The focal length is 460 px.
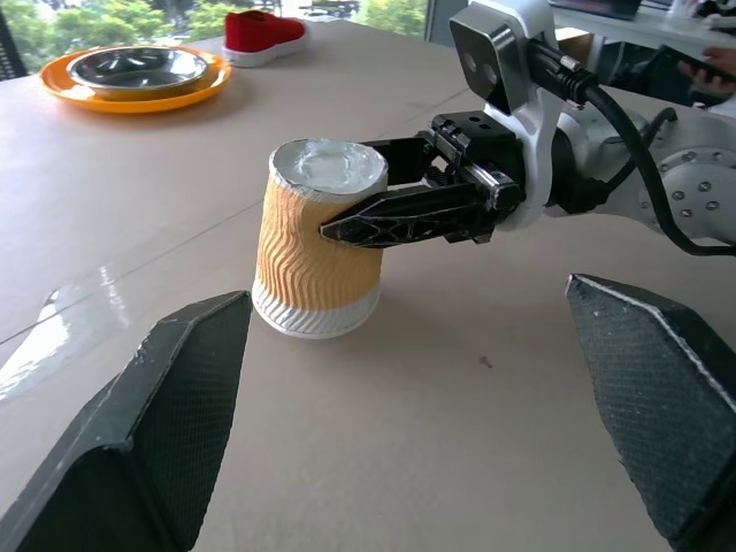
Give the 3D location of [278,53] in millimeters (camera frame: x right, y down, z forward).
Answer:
(-129, -328, 653)

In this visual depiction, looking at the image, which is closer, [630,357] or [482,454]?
[630,357]

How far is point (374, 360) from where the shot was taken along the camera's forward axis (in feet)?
0.83

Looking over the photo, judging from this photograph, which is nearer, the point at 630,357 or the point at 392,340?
the point at 630,357

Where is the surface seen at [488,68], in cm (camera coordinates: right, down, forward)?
(5.6, -9.8, 20.9)

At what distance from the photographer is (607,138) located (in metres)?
0.24

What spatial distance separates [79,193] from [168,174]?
2.75 inches

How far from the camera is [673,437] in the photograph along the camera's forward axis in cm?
6.7

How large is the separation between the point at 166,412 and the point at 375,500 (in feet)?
0.52

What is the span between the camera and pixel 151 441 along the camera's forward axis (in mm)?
61

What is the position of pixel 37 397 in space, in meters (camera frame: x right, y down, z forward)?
(-0.163, 0.058, 0.221)

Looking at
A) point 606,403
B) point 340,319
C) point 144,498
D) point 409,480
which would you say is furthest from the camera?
point 340,319

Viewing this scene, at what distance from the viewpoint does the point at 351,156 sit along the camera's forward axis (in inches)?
9.25

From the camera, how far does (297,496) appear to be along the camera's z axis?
195 mm

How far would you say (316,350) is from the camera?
10.07 inches

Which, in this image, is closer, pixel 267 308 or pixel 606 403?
pixel 606 403

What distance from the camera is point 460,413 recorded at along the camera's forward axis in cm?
23.3

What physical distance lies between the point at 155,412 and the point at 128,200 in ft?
1.13

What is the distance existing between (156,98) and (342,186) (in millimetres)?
373

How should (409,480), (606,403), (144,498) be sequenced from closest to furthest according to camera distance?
(144,498) < (606,403) < (409,480)

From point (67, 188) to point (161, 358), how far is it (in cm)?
37.5

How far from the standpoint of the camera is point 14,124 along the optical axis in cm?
43.8

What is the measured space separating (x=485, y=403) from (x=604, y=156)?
146 mm
